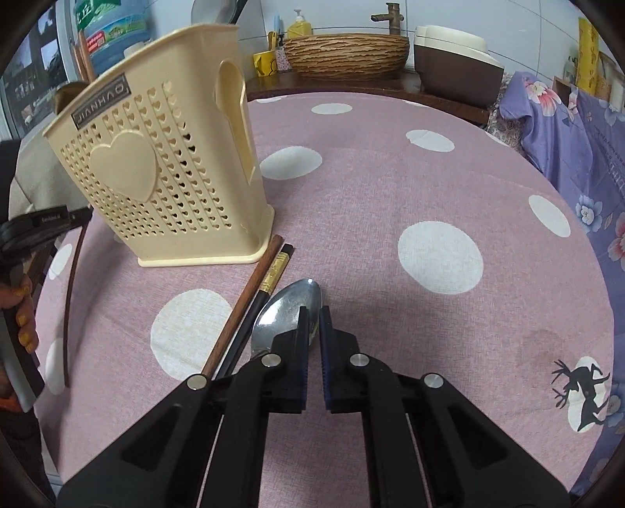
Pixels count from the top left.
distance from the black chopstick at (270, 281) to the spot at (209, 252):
0.05 metres
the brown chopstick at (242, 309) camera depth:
0.15 metres
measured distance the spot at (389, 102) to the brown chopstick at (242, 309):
0.45 metres
